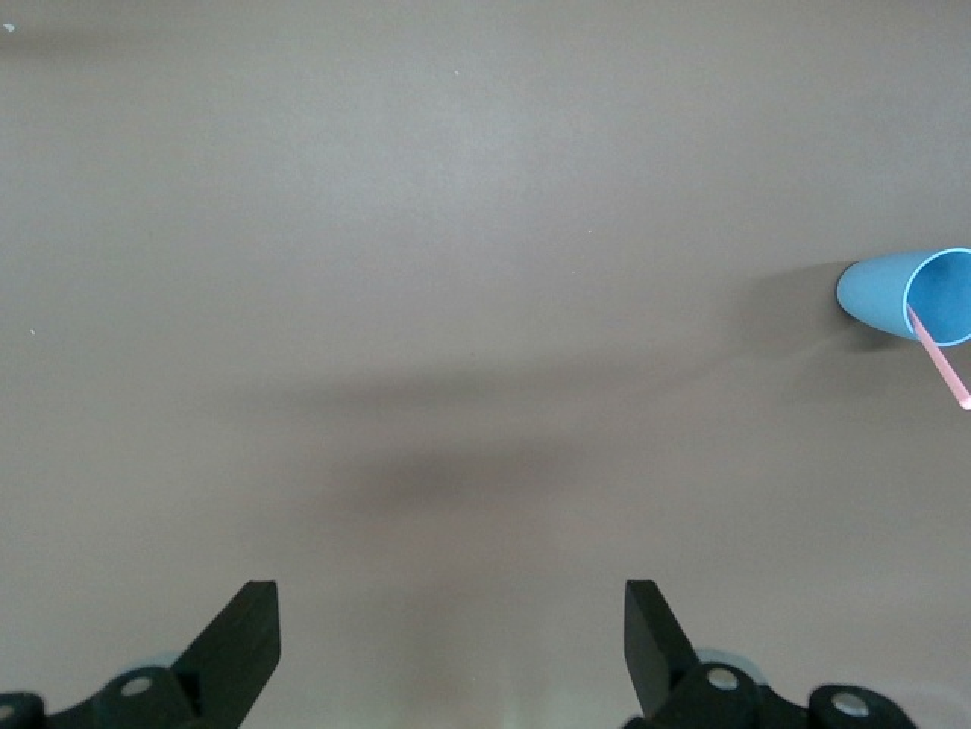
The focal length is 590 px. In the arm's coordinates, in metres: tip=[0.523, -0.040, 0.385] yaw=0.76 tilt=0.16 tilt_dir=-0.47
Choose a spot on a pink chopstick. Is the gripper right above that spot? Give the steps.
Pink chopstick: at (932, 350)
Going straight down, the gripper lands at: (456, 340)
Error right in the picture ≈ 0.350 m
Error up in the picture ≈ 0.008 m
Picture right, in the arm's axes = (cos(yaw), sin(yaw)) = (cos(0.76), sin(0.76)) = (0.725, 0.689)
Picture up, in the arm's axes = (-sin(yaw), cos(yaw)) = (-0.689, 0.725)
Move = error right × picture right + error up × picture up = 0.350 × (0.725, 0.689) + 0.008 × (-0.689, 0.725) = (0.248, 0.247) m
New position = tip + move = (0.523, -0.040) + (0.248, 0.247) = (0.771, 0.207) m
Distance to move = √(0.248² + 0.247²) = 0.350 m
Lined up (within 0.02 m)? 0.350 ≥ 0.02, so no
